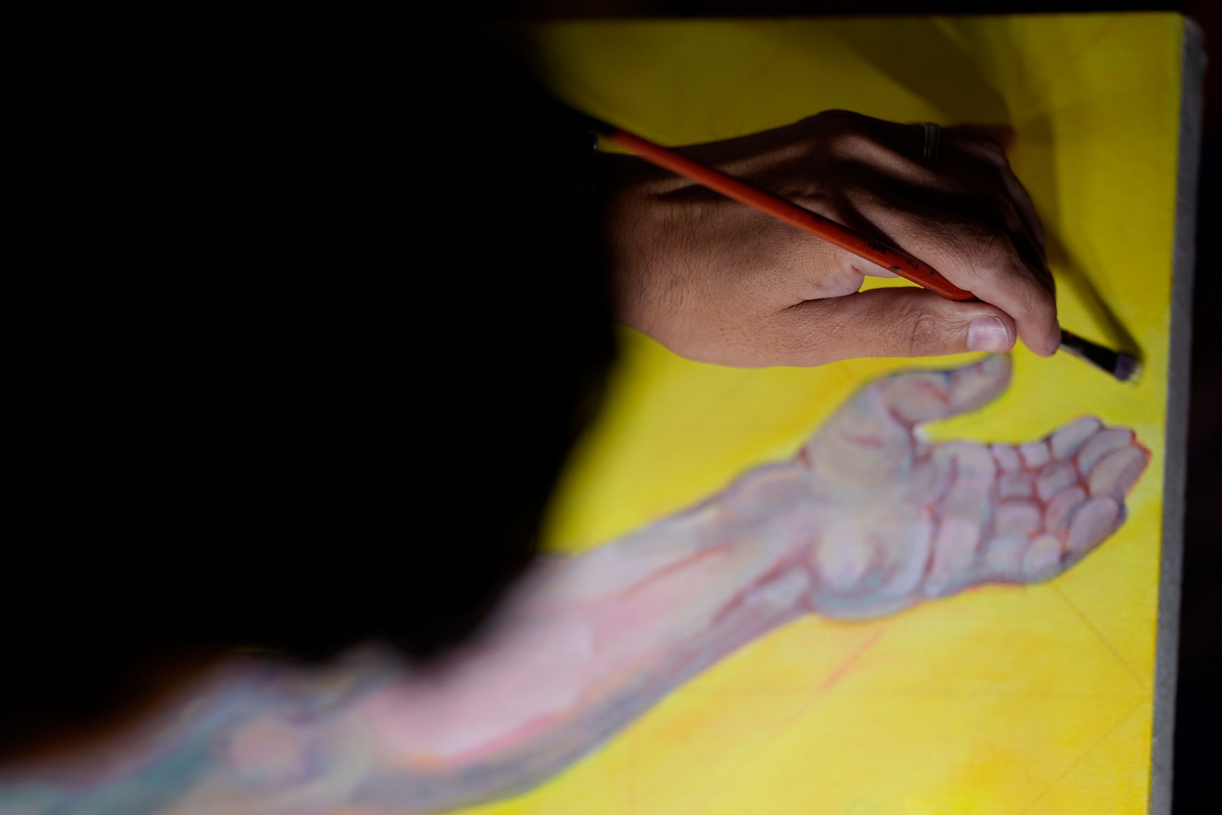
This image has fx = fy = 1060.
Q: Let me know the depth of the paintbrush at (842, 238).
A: 29.8 cm
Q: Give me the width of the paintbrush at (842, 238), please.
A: 0.6 cm
